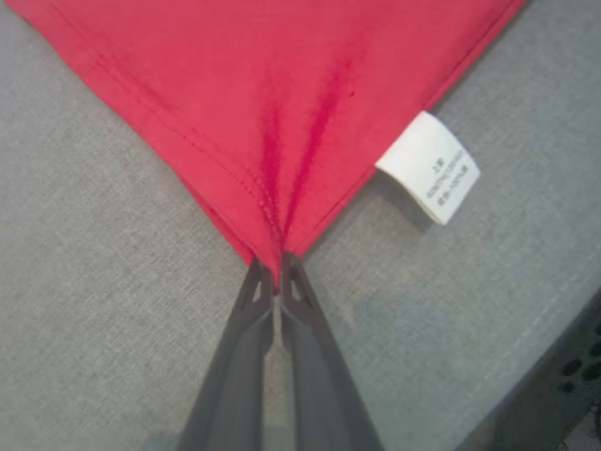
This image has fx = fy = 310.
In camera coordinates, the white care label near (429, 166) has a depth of 4.1 in.
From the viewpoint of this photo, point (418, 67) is 5.1 in away.
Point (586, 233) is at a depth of 4.5 in.
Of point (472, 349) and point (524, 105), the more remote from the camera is point (524, 105).
